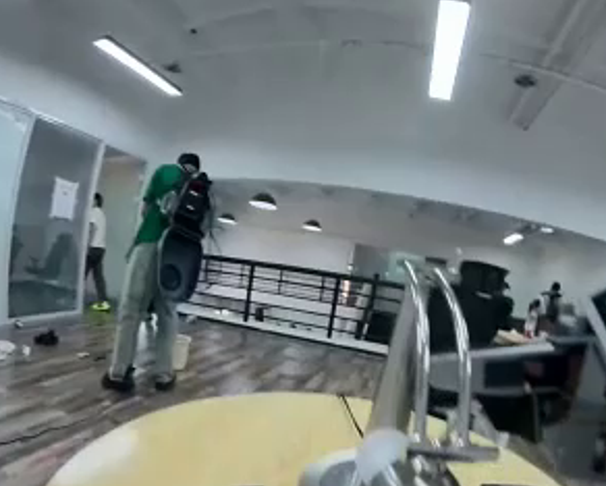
Seen from the camera, the point at <596, 163> lies at a depth of 319 cm.
Subtracting the depth of the point at <106, 347> from that of the point at <426, 179> gives 110 cm.
Ranking the point at <252, 401> and the point at <158, 217> by depth, the farther comes out as the point at <158, 217>.
Comparing the point at <457, 90> and the point at <561, 389>, the smaller distance from the camera belongs to the point at <561, 389>.
The point at <106, 347> lies at a distance from the point at <457, 90> of about 474 cm.
